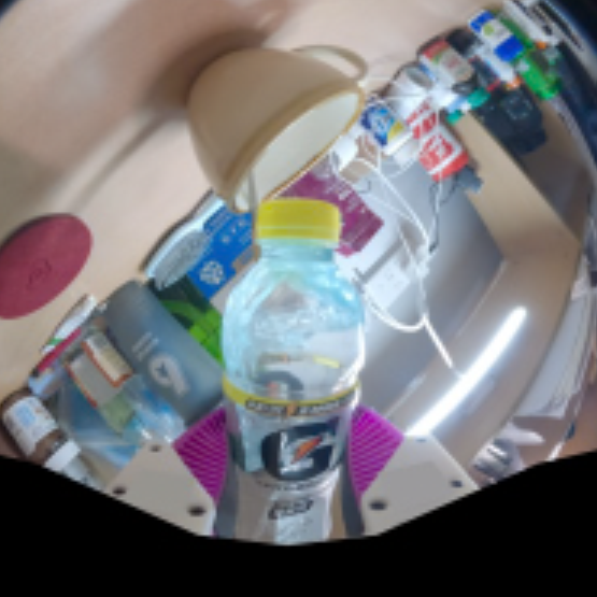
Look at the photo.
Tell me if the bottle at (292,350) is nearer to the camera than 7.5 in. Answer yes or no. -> yes
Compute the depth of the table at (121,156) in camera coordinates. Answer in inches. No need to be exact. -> 5 in
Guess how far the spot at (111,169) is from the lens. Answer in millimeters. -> 127 mm
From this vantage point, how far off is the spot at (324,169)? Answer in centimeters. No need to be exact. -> 41 cm
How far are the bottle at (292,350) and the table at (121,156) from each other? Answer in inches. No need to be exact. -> 6 in
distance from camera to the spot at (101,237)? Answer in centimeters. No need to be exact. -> 18 cm
